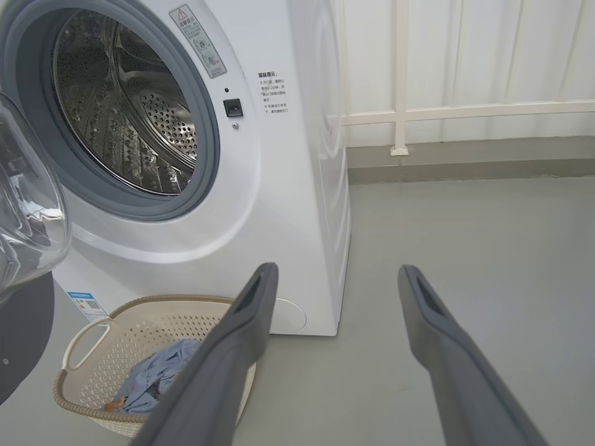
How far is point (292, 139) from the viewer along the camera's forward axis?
37.7 cm

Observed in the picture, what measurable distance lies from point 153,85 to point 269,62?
0.421 m

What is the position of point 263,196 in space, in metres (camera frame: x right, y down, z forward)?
(-0.047, -0.036, 0.434)

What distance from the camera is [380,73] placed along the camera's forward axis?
1.050m

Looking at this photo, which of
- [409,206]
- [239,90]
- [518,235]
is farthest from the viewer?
[409,206]

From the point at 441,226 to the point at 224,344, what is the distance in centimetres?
89.5

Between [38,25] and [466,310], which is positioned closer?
[38,25]

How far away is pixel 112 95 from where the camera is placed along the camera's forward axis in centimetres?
59.3

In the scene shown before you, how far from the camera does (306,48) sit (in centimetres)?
36.3

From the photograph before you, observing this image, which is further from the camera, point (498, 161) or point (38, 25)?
point (498, 161)

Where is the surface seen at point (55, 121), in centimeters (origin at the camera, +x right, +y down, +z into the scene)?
(-37.6, -15.8, 50.1)

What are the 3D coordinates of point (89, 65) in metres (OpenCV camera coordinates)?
(-0.351, -0.267, 0.540)

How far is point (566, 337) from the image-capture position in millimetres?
506

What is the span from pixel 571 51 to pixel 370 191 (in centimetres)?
77.7

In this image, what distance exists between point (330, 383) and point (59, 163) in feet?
1.843

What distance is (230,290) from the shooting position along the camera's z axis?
562 millimetres

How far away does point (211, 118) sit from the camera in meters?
0.404

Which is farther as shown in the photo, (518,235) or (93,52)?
(518,235)

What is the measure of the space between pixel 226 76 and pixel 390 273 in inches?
21.93

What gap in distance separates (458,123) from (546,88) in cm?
30.3

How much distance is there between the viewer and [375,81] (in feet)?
3.505

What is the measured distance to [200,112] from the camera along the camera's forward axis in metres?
0.398

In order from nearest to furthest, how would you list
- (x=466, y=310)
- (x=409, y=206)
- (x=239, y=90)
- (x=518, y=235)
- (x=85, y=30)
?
(x=239, y=90) → (x=85, y=30) → (x=466, y=310) → (x=518, y=235) → (x=409, y=206)
